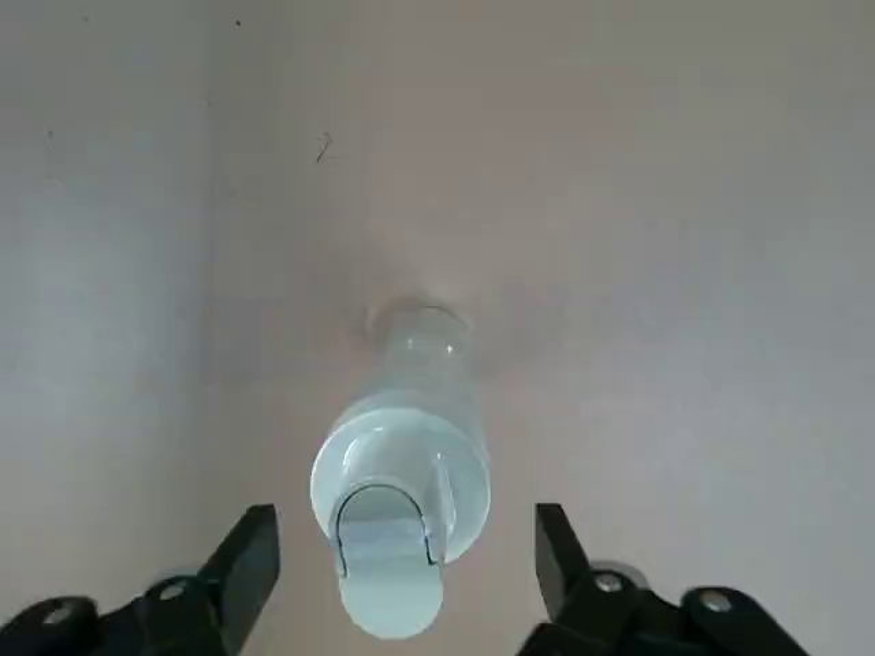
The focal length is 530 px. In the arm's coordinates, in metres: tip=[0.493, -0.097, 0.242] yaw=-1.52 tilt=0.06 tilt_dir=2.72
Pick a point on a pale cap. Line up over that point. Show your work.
Pale cap: pixel (394, 540)
Spot straight below the gripper: (410, 515)
Offset right in the image: about -0.003 m
Offset up in the image: about 0.001 m
Image right, in the arm's axes = (cos(yaw), sin(yaw)) = (cos(-1.52), sin(-1.52)) = (0.051, -0.999)
Image up, in the arm's axes = (-sin(yaw), cos(yaw)) = (0.999, 0.051)
Move = offset right * image right + offset up * image up = -0.003 * (0.051, -0.999) + 0.001 * (0.999, 0.051) = (0.001, 0.003) m
New position = tip + move = (0.493, -0.097) + (0.001, 0.003) = (0.494, -0.094) m
Length of the move = sqrt(0.001^2 + 0.003^2) = 0.003 m
Lined up to begin with (within 0.02 m)? 0.003 < 0.02, so yes
